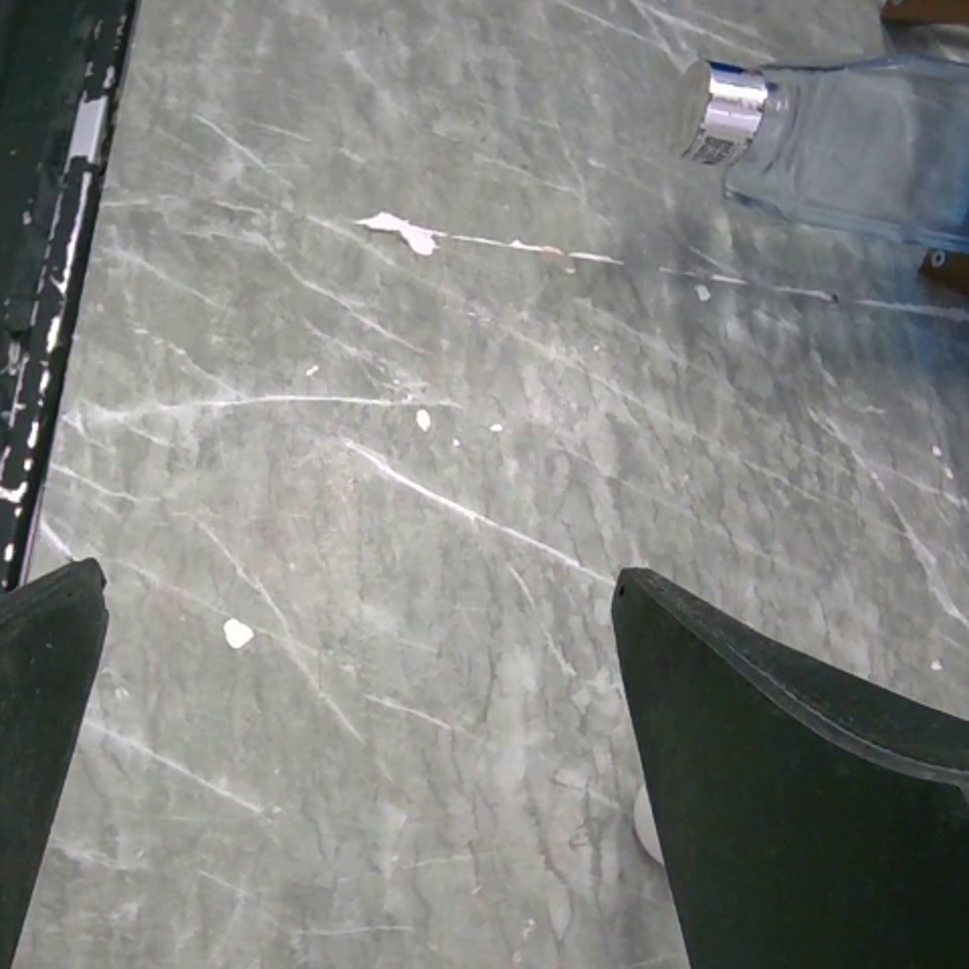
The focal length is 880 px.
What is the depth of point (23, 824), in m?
0.119
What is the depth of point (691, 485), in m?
0.350
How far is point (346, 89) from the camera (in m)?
0.380
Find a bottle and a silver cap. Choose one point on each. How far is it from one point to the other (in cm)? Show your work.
Bottle: pixel (951, 156), depth ≈ 31.5 cm
Silver cap: pixel (725, 91), depth ≈ 30.5 cm
Offset across the image ≈ 8.8 cm
Depth offset = 31.5 − 30.5 = 1.0 cm
Straight-line distance = √(offset across the image² + depth offset²) = √(8.8² + 1.0²) = 8.9 cm
